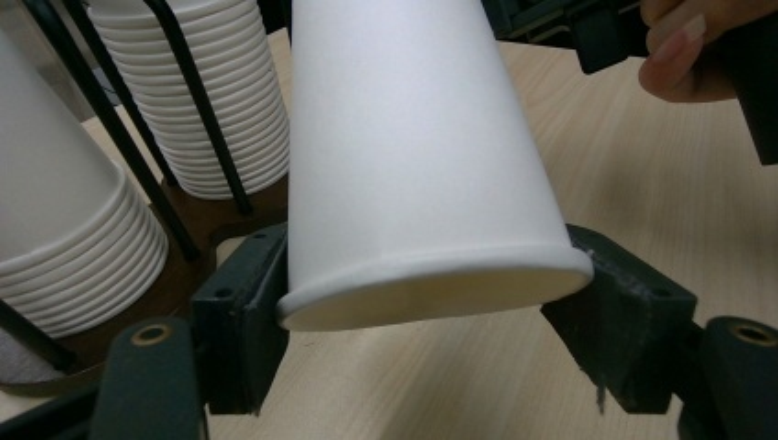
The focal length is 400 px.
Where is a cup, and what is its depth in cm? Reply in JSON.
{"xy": [413, 138], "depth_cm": 6.3}
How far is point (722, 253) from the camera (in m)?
0.188
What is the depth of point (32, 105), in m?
0.134
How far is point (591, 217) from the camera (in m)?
0.212
